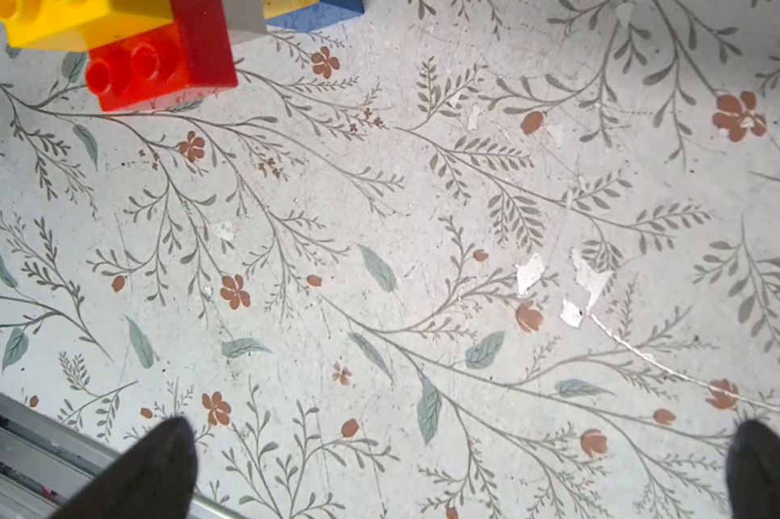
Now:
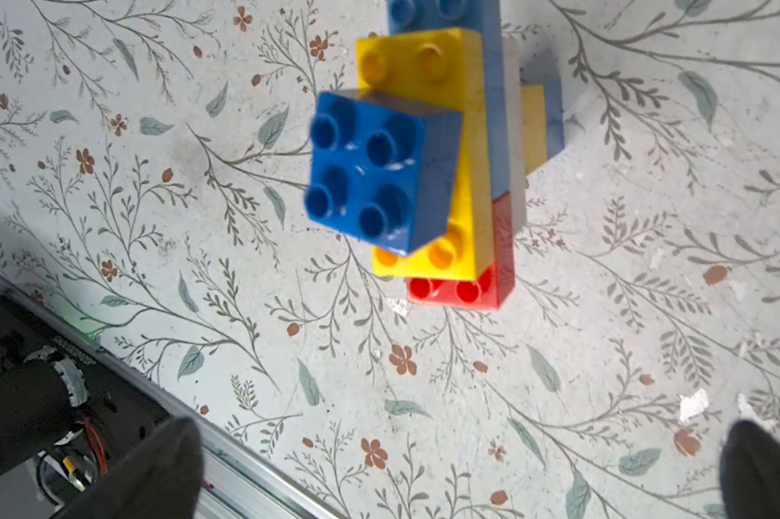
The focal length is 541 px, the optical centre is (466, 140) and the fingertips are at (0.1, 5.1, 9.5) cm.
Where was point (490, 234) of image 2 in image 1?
out of view
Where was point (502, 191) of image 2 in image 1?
out of view
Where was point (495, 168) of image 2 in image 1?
out of view
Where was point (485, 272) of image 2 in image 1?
[154, 31]
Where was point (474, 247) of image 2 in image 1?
out of view
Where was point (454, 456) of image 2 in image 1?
[299, 390]
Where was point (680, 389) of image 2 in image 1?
[515, 258]
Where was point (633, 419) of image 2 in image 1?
[473, 303]
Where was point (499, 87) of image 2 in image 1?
out of view
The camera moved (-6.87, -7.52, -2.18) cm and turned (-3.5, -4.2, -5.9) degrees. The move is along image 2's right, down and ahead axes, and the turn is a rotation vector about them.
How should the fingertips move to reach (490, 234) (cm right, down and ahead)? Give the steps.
Match in image 1: out of view, so can't triangulate
Estimated depth ≈ 15.8 cm
Right of the camera = (x - centre x) * depth / focal length = (490 - 466) * 15.8 / 541 = 0.7 cm
Down from the camera = (y - centre y) * depth / focal length = (234 - 140) * 15.8 / 541 = 2.7 cm
From the fingertips = (right, down, depth) - fingertips = (0.7, 2.7, 15.8) - (0.1, 5.1, 9.5) = (0.6, -2.4, 6.3) cm
Is that point where the fingertips would close? no
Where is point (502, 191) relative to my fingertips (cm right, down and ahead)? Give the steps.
Match in image 1: out of view, so can't triangulate
Estimated depth ≈ 16.9 cm
Right of the camera = (x - centre x) * depth / focal length = (502 - 466) * 16.9 / 541 = 1.1 cm
Down from the camera = (y - centre y) * depth / focal length = (191 - 140) * 16.9 / 541 = 1.6 cm
From the fingertips = (right, down, depth) - fingertips = (1.1, 1.6, 16.9) - (0.1, 5.1, 9.5) = (1.0, -3.5, 7.4) cm
Is that point where the fingertips would close? no
